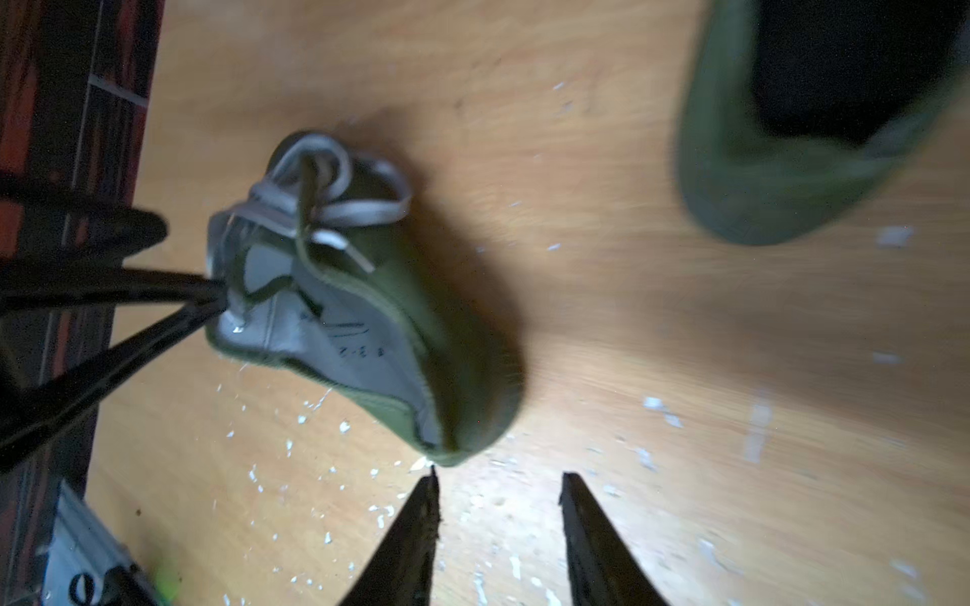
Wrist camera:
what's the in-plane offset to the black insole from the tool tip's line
right: 0.137 m, up: 0.113 m
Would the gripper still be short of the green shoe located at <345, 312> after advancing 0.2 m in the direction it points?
nope
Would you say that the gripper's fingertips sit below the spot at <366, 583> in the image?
nope
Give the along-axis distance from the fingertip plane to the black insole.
~0.085 m
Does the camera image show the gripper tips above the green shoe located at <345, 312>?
nope
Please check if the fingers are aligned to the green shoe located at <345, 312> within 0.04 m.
nope
